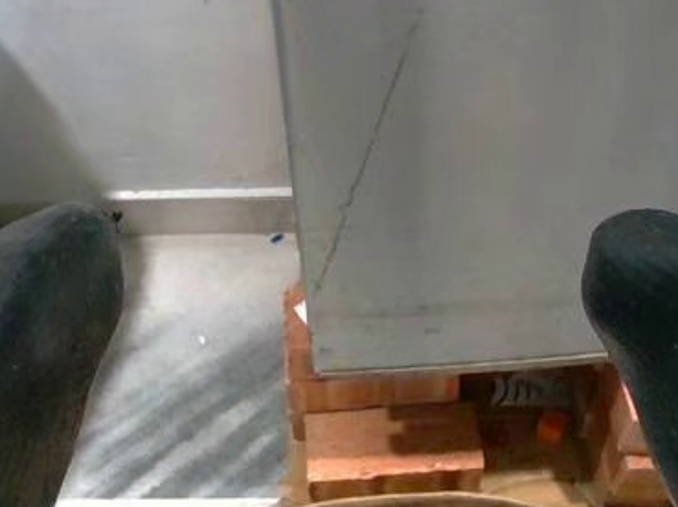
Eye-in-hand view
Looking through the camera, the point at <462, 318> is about 0.728 meters away.
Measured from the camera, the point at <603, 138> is 0.591 meters away.
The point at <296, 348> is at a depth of 0.874 meters.
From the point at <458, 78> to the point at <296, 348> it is 0.426 meters.
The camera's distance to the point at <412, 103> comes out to 0.562 meters.
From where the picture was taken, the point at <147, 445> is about 0.976 meters away.
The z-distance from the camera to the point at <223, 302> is 1.145 meters.
